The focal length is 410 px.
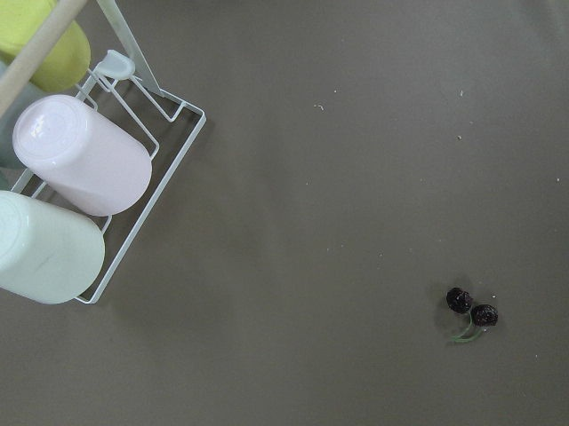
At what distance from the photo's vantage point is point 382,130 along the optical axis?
0.463 metres

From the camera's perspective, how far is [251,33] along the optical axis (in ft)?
1.587

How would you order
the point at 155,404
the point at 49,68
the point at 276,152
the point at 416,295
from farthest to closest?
the point at 276,152 > the point at 416,295 > the point at 155,404 > the point at 49,68

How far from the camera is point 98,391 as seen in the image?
39.3 centimetres

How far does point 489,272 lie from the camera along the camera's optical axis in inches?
17.05

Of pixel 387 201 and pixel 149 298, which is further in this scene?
pixel 387 201

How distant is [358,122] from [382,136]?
0.031 meters

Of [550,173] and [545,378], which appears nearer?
[545,378]

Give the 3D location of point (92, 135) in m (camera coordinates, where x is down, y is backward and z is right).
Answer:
(-0.056, -0.288, -0.134)

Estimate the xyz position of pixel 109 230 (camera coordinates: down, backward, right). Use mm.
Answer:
(15, -426, -180)

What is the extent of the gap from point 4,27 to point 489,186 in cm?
47.1

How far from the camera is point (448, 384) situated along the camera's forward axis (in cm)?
40.7

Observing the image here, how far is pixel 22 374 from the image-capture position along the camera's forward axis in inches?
15.49

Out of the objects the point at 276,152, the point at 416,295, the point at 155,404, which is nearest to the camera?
the point at 155,404

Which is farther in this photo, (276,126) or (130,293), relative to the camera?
(276,126)

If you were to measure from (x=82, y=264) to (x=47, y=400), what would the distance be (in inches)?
6.73

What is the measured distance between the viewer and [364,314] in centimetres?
41.8

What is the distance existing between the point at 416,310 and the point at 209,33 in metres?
0.386

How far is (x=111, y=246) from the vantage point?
0.423 m

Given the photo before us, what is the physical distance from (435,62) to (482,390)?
0.363m

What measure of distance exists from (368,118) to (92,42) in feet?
1.081

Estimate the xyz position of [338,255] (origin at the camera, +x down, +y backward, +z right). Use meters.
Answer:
(0.041, -0.430, 0.055)

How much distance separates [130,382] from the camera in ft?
1.298
